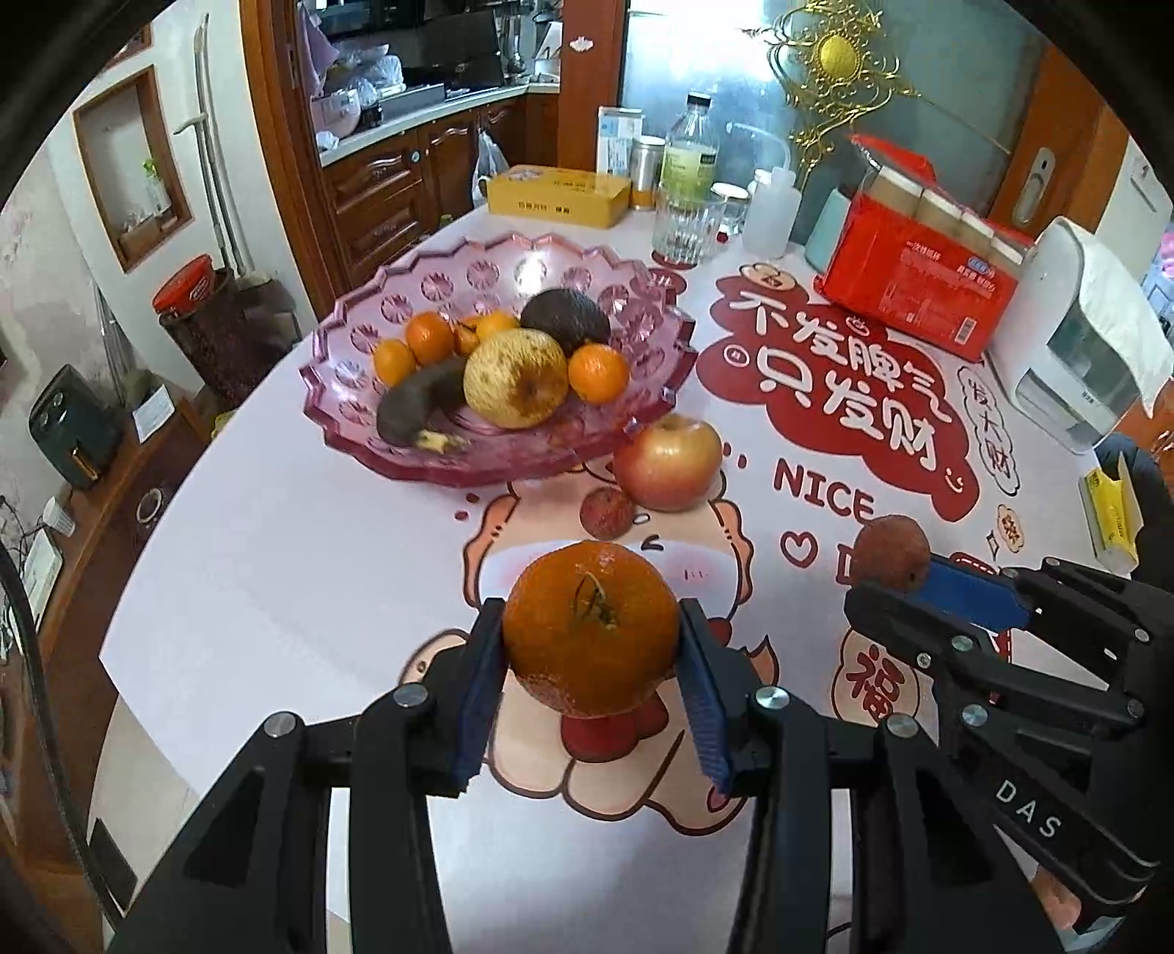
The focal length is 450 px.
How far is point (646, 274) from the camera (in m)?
0.328
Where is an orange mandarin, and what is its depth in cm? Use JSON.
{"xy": [591, 627], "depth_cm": 9.5}
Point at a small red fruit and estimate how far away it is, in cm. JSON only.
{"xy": [607, 511], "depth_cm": 26.4}
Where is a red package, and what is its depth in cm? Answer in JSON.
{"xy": [921, 293], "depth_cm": 39.4}
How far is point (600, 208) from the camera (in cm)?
48.7
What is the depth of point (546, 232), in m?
0.503
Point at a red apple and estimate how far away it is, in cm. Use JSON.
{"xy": [668, 462], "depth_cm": 25.2}
